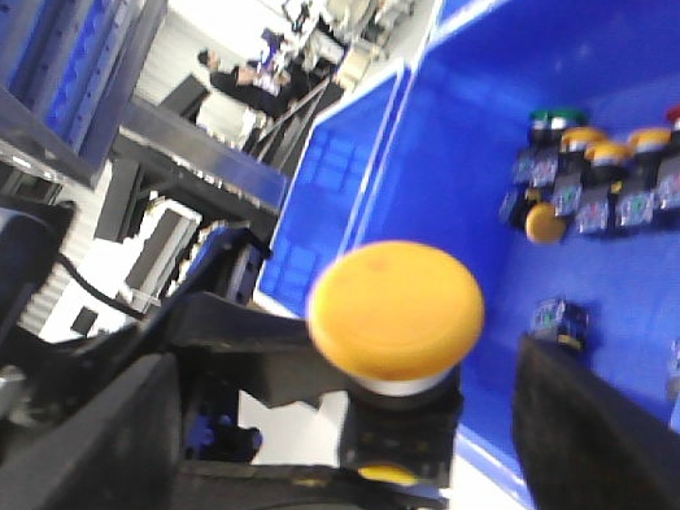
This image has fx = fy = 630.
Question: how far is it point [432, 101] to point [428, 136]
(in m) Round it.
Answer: I get 0.03 meters.

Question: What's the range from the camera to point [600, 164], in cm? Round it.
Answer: 51 centimeters.

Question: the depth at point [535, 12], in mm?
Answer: About 495 millimeters from the camera.

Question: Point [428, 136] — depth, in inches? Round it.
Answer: Point [428, 136] sits about 24 inches away.

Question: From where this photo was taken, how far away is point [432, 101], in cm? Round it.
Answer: The camera is 62 centimeters from point [432, 101].

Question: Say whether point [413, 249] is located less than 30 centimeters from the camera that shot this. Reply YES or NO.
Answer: YES

